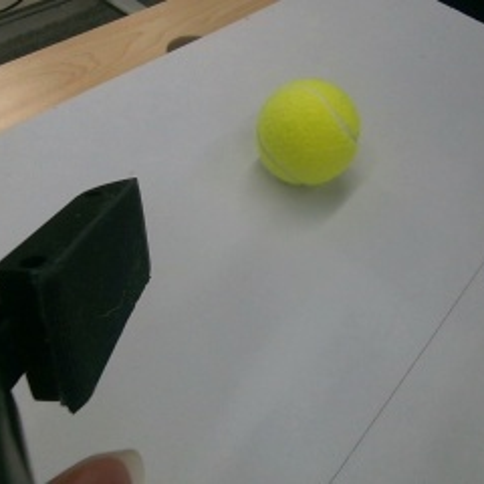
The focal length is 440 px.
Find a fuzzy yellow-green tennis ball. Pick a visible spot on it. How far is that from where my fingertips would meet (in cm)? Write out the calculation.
Where the fingertips would meet: at (311, 222), depth ~ 10.8 cm
Fuzzy yellow-green tennis ball: at (309, 122), depth ~ 25.2 cm
Ahead = object depth - fingertip depth = 25.2 - 10.8 = 14.4 cm
Right of the fingertips ~ 0.5 cm
Down from the fingertips ~ -6.5 cm
Distance = sqrt(ahead**2 + right**2 + down**2) = sqrt(14.4**2 + 0.5**2 + (-6.5)**2) = 15.8 cm
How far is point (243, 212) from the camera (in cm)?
27.7
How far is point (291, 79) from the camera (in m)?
0.366
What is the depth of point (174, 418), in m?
0.202
